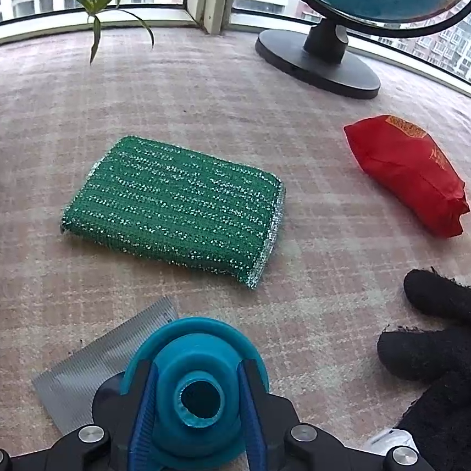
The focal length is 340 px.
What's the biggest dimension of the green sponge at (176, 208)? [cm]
11.3 centimeters
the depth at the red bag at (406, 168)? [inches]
8.2 inches
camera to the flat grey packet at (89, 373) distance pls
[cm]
14.3 centimeters
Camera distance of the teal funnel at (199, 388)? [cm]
11.7 centimeters
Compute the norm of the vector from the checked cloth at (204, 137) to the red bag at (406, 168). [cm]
15.6 centimeters
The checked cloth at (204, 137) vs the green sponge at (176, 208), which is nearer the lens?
the green sponge
